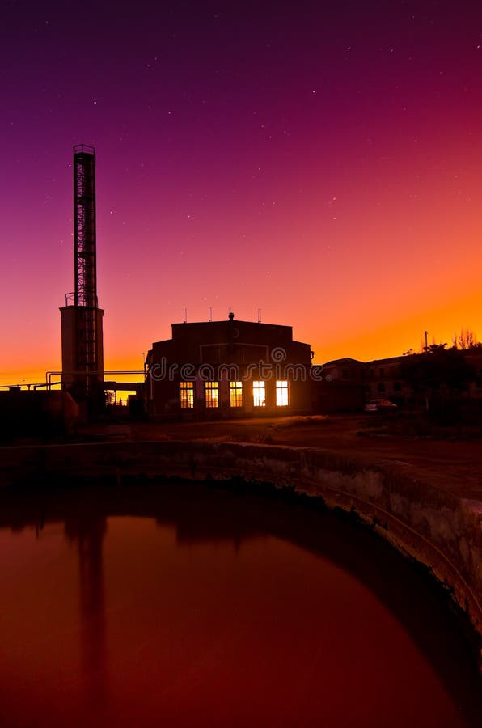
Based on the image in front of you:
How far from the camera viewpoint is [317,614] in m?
4.01

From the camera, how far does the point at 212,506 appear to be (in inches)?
299

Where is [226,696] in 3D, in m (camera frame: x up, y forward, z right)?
(-2.45, 2.94, -0.10)

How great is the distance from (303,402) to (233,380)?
508 centimetres

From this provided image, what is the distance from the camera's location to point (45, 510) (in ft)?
25.2

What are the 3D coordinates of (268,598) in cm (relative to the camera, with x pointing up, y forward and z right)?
(-257, 438, 30)

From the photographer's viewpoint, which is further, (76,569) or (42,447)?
(42,447)

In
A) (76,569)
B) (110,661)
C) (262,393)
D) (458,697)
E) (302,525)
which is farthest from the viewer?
(262,393)

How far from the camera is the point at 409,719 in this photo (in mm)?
2680

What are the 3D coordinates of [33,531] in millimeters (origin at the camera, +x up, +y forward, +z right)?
(-2836, 6730, -3506)

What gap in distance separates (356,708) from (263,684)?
69 cm

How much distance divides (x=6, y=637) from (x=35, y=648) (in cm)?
40

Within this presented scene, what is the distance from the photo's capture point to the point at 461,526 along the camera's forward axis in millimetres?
3309

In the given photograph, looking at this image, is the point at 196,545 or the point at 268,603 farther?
the point at 196,545

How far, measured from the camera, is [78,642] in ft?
12.1

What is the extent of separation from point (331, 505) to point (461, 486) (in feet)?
8.79

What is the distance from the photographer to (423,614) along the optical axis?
3.79 metres

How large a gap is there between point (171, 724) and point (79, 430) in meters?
13.8

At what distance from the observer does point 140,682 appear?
3139mm

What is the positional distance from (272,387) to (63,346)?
1667cm

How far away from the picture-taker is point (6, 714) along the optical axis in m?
2.81

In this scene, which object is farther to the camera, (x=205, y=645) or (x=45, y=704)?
(x=205, y=645)

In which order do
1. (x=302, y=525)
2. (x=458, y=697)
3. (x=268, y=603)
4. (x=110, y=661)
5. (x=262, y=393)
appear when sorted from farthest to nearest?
1. (x=262, y=393)
2. (x=302, y=525)
3. (x=268, y=603)
4. (x=110, y=661)
5. (x=458, y=697)
